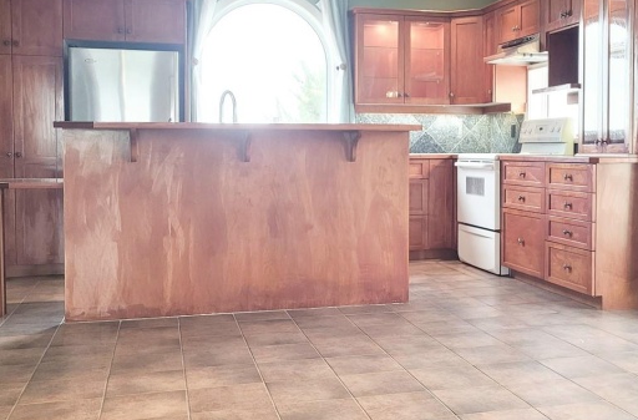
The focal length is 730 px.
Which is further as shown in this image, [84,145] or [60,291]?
[60,291]

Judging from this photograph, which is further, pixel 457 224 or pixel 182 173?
pixel 457 224

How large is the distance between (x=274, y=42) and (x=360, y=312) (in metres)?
3.41

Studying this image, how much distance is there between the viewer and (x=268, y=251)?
4559 mm

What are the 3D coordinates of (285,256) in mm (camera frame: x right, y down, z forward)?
(-197, 283, 4588)

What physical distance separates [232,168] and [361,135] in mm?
834

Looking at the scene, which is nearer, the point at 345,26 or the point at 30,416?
the point at 30,416

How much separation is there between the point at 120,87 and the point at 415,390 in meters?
4.04

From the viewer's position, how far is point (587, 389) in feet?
9.48

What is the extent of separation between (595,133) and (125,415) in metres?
3.51

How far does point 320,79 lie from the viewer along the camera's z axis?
277 inches

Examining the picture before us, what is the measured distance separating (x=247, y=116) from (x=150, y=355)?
3671mm

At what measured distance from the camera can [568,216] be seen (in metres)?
4.64

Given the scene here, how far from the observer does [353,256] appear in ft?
15.3

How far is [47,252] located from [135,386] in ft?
10.8

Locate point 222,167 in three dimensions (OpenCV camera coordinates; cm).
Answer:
(-57, -26, 446)

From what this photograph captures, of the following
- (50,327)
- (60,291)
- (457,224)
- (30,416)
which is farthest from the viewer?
(457,224)

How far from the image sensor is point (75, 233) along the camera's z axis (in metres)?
4.34

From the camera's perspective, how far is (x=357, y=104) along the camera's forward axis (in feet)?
22.5

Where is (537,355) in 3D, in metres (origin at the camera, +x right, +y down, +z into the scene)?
(1.04, 0.69, 3.41)

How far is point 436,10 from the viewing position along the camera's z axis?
23.0 ft

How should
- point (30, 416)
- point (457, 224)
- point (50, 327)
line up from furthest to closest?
point (457, 224)
point (50, 327)
point (30, 416)

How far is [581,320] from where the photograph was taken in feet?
13.5
